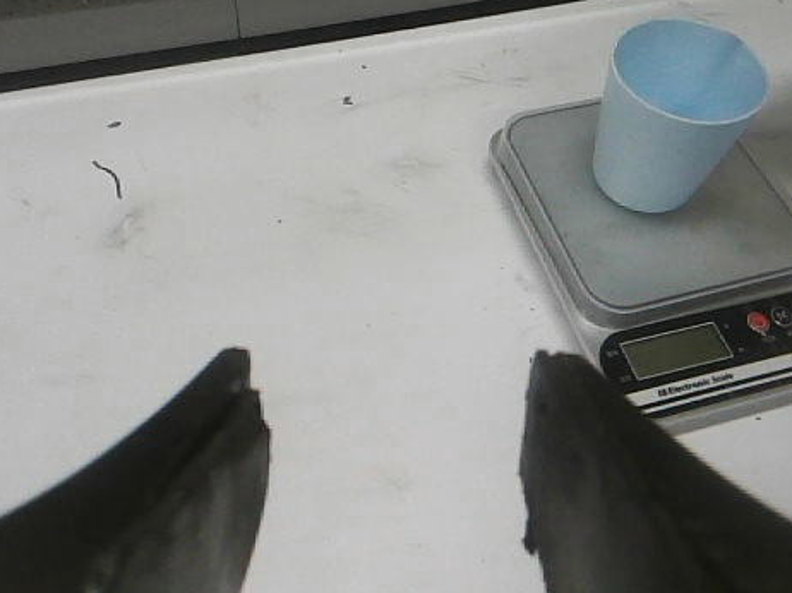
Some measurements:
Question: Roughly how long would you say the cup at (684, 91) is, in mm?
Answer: I'd guess 99 millimeters.

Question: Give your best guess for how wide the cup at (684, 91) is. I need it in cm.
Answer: That'd be about 6.5 centimeters.

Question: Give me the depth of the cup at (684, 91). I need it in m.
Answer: It's about 0.450 meters away.

